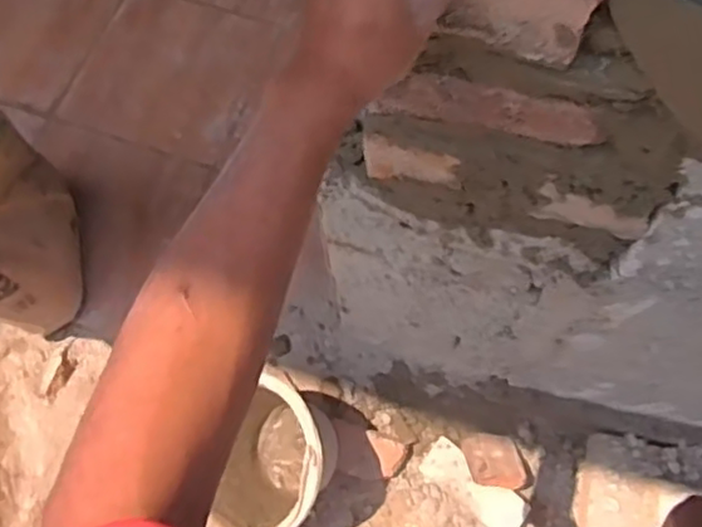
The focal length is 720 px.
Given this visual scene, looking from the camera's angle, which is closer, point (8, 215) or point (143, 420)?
point (143, 420)

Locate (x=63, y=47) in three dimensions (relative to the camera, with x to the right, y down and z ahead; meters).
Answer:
(-0.637, -0.484, 1.624)

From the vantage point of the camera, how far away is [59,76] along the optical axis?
5.274ft

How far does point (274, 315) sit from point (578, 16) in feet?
0.83

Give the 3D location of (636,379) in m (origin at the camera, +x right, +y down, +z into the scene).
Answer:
(0.425, 0.170, 1.064)

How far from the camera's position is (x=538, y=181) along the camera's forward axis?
2.013 feet

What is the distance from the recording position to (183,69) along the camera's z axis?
1.62 metres

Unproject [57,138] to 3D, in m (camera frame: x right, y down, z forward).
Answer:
(-0.613, -0.264, 1.546)

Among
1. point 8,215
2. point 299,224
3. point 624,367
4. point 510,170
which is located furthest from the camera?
point 8,215

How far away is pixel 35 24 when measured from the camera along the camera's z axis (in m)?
1.65

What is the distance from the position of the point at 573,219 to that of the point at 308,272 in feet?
2.60

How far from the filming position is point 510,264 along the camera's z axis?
780 millimetres

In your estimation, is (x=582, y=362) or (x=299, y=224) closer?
(x=299, y=224)

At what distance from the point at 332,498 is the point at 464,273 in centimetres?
63.0

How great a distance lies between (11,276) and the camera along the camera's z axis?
127.9cm

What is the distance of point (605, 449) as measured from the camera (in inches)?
50.09

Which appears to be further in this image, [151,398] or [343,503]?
[343,503]

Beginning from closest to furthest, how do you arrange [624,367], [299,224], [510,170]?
[299,224], [510,170], [624,367]

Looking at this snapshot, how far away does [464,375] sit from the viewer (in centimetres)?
130.4

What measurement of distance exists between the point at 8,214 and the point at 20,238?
5.7 centimetres

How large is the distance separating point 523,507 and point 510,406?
17.3 cm

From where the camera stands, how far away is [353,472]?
4.308 ft

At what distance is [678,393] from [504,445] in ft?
1.16
